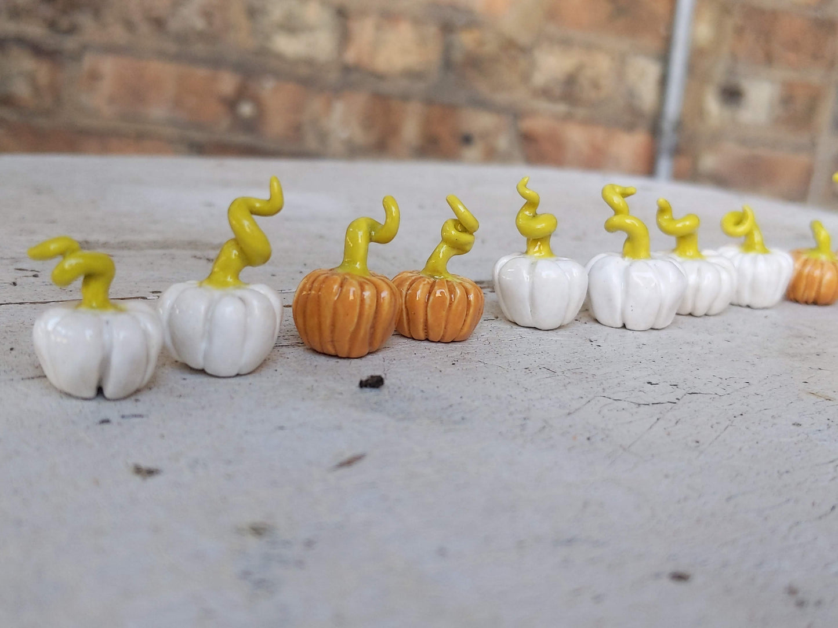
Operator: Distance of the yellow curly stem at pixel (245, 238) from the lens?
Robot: 0.221 m
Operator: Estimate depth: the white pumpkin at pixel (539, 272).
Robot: 0.255 m
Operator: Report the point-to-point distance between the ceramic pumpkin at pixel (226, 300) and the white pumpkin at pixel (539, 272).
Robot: 0.069 m
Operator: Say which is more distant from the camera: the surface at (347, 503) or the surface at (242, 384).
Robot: the surface at (242, 384)
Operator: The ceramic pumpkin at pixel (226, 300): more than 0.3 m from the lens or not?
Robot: no
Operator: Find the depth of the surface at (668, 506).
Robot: 0.190 m
